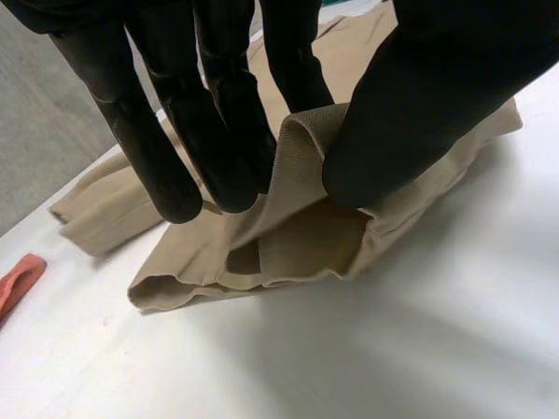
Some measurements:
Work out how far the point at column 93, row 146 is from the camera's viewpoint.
28.1 inches

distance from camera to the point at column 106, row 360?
9.2 inches

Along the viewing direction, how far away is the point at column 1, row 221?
25.2 inches

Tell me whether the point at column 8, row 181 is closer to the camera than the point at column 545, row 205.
no

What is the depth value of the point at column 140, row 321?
9.8 inches

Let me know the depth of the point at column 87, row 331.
10.6 inches

